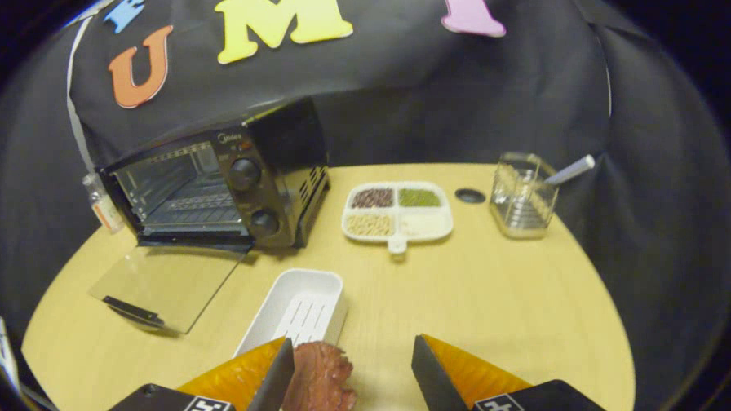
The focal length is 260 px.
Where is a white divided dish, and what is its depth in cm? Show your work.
Pixel: (392, 223)
Edge pixels: (341, 219), (451, 216)
Size in the image = sqrt((451 - 341)^2 + (219 - 216)^2) = 110 px
True size ≈ 16.5 cm
Distance from the camera = focal length * true size / size in the image = 260 * 16.5 / 110 = 39.0 cm
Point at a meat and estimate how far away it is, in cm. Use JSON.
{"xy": [319, 400], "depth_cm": 11.9}
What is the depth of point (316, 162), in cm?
44.0
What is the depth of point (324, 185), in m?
0.489
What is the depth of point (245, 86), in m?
0.517
